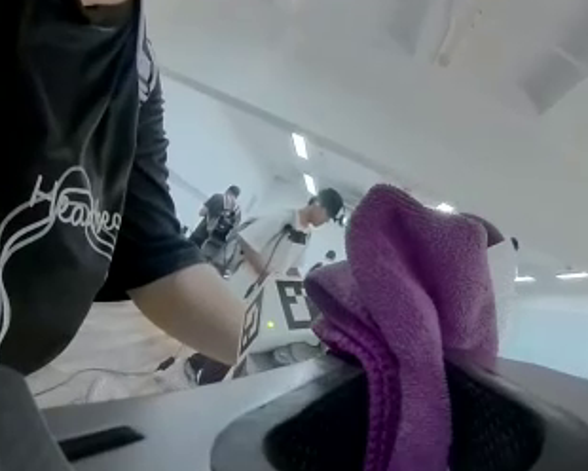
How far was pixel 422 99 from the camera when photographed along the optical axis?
8.163 feet

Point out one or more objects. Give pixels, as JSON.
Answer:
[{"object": "crumpled purple cloth", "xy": [418, 301]}]

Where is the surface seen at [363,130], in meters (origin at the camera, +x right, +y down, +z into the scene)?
(0.620, -1.021, 2.616)

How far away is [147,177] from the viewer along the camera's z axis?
1.293 feet

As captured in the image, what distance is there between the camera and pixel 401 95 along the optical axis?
254.1 cm

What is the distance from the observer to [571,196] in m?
2.07

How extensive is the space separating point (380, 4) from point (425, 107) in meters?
1.12

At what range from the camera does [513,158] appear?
88.30 inches

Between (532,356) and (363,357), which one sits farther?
(532,356)

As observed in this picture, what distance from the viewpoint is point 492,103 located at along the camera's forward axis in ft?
7.56

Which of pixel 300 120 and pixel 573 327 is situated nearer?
pixel 300 120

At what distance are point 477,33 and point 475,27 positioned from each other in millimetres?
64

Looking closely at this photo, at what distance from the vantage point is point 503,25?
5.420 ft

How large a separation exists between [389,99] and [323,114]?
2.254ft

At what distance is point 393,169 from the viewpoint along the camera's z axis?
8.225 feet

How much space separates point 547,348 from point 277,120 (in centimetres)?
653.7

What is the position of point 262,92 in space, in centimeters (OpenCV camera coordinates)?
(-40.1, -147.7, 294.6)

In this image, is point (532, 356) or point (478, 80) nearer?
point (478, 80)
